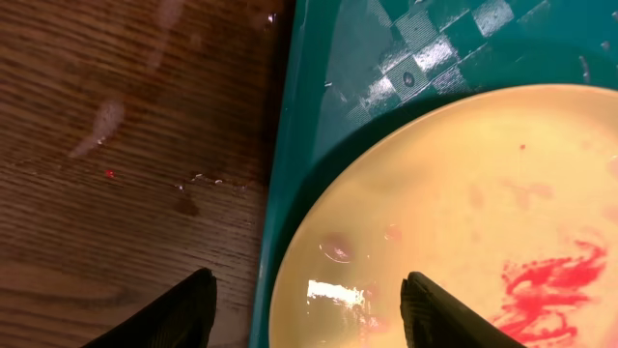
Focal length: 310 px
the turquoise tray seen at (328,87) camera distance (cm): 11.8
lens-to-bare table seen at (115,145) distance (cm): 12.3
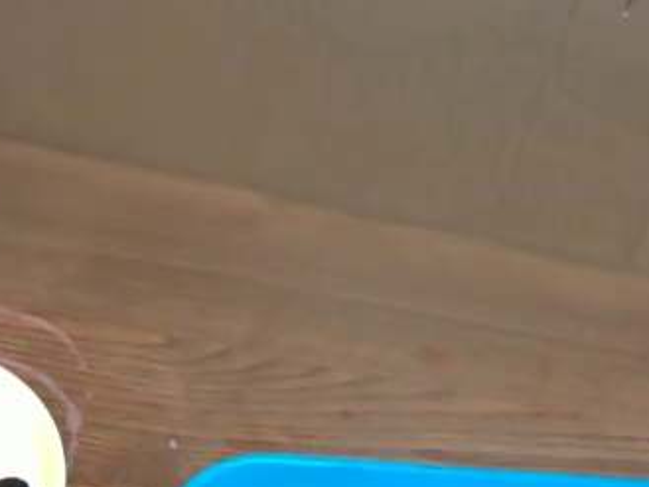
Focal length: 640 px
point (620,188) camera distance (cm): 61.1
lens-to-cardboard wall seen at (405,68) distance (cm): 57.8
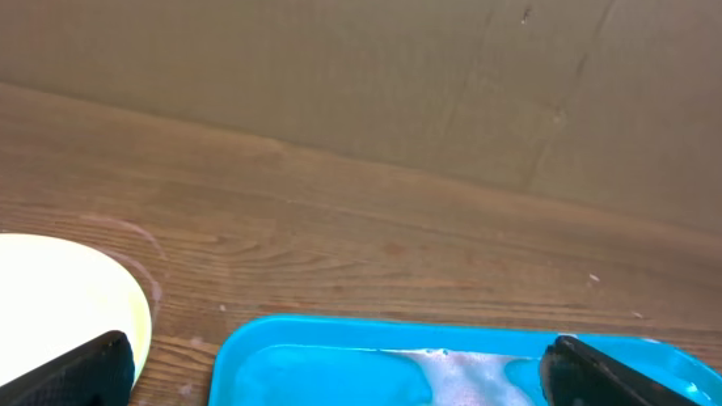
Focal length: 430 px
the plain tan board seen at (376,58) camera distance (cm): 57.0
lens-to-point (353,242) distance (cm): 43.4
